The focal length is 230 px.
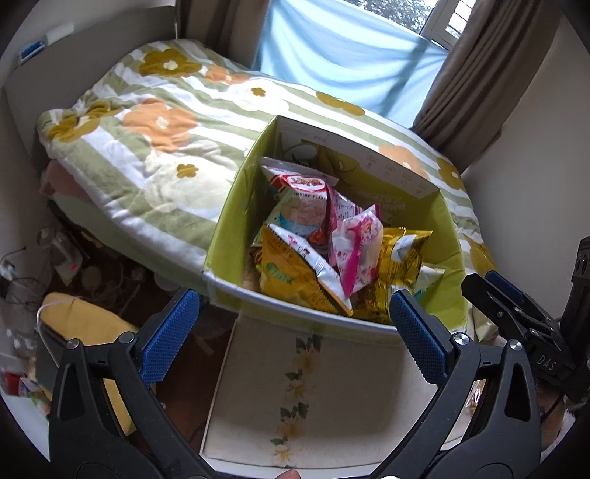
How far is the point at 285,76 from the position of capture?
4.055ft

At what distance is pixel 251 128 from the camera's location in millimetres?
735

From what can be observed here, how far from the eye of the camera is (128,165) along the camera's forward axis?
0.469 meters

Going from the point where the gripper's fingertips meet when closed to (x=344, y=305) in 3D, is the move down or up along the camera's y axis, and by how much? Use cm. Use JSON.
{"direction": "down", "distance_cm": 3.9}

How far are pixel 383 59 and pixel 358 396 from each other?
1.560 meters

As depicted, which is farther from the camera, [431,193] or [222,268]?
[431,193]

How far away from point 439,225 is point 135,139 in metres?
0.745

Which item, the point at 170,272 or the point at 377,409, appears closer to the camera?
the point at 377,409

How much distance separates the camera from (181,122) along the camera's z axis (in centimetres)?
63.8

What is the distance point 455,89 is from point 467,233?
846 mm

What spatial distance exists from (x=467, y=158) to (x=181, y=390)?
6.635ft

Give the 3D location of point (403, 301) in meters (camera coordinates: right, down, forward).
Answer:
(0.049, 0.034, 0.091)

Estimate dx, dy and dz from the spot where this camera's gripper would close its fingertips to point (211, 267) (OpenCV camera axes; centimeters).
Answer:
(-6.1, -0.5, 2.9)

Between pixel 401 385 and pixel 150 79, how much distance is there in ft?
3.926

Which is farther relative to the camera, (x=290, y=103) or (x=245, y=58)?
(x=245, y=58)

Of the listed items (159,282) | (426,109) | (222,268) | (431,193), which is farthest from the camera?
(426,109)

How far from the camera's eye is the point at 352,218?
236 millimetres

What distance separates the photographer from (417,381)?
26.3cm

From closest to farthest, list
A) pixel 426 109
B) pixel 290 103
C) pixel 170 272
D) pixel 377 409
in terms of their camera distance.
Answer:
1. pixel 377 409
2. pixel 170 272
3. pixel 290 103
4. pixel 426 109

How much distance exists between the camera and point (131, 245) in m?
0.529

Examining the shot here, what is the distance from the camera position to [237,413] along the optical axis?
0.626ft

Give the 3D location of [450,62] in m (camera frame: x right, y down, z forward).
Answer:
(0.877, -0.925, 0.783)

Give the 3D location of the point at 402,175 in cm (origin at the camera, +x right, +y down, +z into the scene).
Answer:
(17.7, -8.3, 33.5)

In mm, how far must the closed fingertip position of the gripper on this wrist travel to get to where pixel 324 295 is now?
76

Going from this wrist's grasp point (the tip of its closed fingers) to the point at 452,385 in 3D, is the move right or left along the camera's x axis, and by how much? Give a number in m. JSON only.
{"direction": "right", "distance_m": 0.046}

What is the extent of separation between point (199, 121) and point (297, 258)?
2.312ft

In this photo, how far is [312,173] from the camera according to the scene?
31.7 cm
